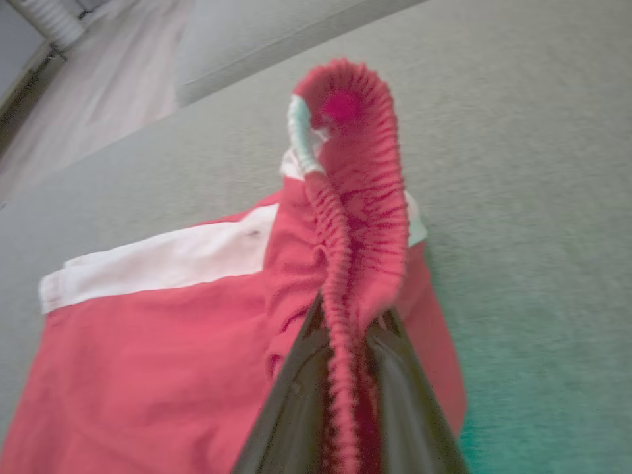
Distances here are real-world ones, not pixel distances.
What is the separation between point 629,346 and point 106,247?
314mm

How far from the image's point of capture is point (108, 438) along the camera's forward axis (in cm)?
15.7

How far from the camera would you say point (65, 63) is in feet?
8.34

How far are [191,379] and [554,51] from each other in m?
0.27

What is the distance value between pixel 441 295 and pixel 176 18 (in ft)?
7.76

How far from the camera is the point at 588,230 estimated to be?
0.413ft

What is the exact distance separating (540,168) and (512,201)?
0.076 ft

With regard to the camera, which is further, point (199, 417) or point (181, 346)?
point (181, 346)

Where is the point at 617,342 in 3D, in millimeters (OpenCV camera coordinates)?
(111, 38, 104)

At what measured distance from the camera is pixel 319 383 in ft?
0.22

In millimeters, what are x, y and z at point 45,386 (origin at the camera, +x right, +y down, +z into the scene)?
(-162, 90, 197)

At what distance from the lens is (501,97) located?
0.592 feet

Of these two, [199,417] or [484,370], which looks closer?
[484,370]

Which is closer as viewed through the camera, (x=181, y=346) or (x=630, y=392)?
(x=630, y=392)

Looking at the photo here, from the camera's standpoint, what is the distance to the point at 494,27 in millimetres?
221

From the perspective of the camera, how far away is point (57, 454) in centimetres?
17.0

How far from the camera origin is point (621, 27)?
0.583ft
